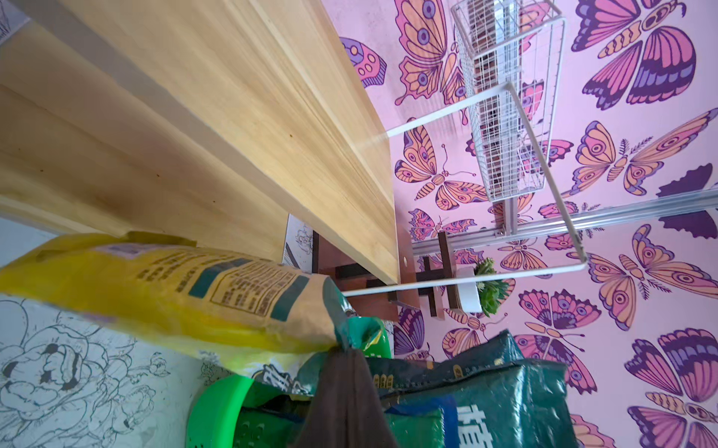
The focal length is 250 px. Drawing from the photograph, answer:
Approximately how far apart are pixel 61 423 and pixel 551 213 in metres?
1.01

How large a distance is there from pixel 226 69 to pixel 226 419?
0.22 m

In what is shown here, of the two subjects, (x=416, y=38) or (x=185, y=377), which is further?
(x=416, y=38)

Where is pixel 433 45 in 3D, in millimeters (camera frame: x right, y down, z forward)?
(145, -276, 424)

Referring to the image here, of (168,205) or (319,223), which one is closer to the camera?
(319,223)

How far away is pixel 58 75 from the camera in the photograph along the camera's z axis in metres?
0.19

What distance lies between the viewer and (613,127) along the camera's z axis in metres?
0.53

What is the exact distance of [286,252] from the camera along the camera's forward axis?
42.3 centimetres

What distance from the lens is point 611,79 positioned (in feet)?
1.51

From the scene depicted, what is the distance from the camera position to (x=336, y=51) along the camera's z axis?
230mm

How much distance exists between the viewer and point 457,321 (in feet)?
2.55

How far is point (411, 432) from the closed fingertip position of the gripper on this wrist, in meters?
0.13

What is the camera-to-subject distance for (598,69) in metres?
0.45

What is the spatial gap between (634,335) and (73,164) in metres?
1.00

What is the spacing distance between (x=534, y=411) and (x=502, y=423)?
0.102 feet

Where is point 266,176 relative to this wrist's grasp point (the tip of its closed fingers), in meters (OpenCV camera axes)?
(-0.037, -0.069, 0.021)

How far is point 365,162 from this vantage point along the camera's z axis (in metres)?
0.24

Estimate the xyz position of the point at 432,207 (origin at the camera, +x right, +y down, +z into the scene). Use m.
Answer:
(0.259, -0.036, 0.764)

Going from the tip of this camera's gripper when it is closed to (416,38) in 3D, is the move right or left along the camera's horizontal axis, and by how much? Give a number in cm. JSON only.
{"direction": "right", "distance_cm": 11.4}

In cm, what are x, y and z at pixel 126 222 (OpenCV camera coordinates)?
(-18.3, 0.2, 20.9)

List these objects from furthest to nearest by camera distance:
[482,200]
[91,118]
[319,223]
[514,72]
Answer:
[482,200]
[514,72]
[91,118]
[319,223]

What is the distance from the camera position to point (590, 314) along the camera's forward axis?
641mm

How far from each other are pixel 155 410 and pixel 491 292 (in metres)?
0.51

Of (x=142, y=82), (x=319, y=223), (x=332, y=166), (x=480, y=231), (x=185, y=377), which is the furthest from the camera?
(x=480, y=231)

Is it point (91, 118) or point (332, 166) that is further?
point (91, 118)

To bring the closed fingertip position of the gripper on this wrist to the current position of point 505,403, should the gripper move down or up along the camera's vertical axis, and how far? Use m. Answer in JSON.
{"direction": "down", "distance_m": 0.095}

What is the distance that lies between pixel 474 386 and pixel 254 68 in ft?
0.92
